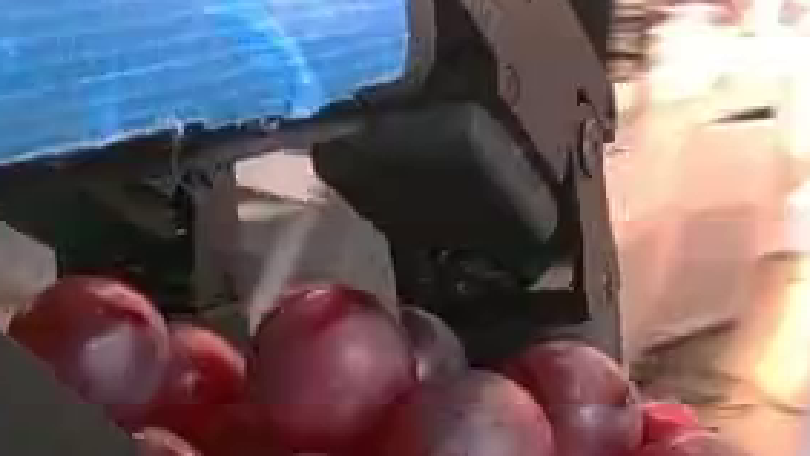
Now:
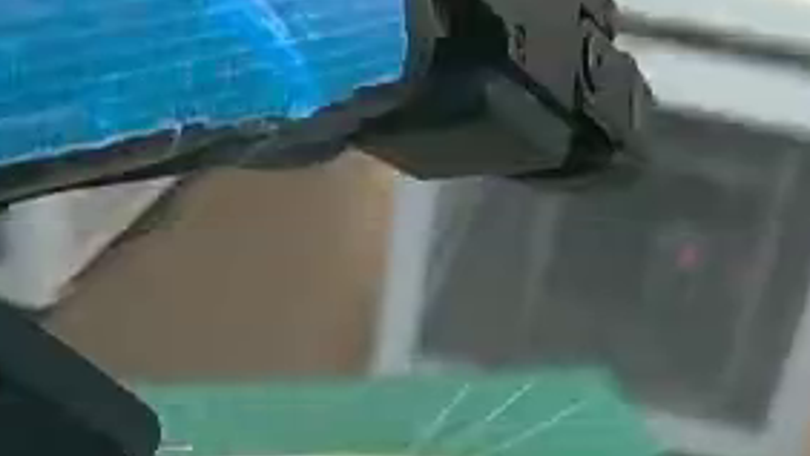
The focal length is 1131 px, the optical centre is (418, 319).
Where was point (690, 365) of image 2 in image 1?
out of view
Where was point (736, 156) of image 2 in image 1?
out of view
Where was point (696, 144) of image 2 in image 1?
out of view
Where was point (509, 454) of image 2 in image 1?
out of view
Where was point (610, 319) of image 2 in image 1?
out of view
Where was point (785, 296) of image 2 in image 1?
out of view
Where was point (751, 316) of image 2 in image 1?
out of view
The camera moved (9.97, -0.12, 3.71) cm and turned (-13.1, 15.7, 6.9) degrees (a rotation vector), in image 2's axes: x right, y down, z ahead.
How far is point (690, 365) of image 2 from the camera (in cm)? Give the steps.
Same point in image 1: out of view, so can't triangulate
Estimated depth ≈ 167.7 cm
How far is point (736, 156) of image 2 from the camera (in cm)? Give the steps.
Same point in image 1: out of view, so can't triangulate
Estimated depth ≈ 151.3 cm
